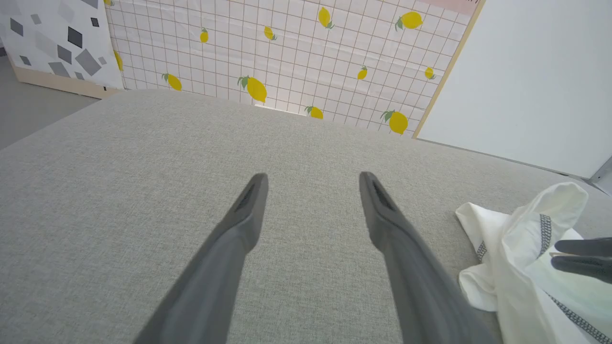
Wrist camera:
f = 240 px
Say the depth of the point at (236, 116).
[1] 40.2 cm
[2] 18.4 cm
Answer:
1
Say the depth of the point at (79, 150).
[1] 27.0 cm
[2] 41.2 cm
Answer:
1
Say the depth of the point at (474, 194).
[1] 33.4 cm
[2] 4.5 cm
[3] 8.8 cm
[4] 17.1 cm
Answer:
1
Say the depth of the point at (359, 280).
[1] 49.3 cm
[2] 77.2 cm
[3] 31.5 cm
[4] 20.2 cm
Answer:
4
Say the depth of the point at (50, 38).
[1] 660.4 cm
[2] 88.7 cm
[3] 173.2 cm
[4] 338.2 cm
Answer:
2
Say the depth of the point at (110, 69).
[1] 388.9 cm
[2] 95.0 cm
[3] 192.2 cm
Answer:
2
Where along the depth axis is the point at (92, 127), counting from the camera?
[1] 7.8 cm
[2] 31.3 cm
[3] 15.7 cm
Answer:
2
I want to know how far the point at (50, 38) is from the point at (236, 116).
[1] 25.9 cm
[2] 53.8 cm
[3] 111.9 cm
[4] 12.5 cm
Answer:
3
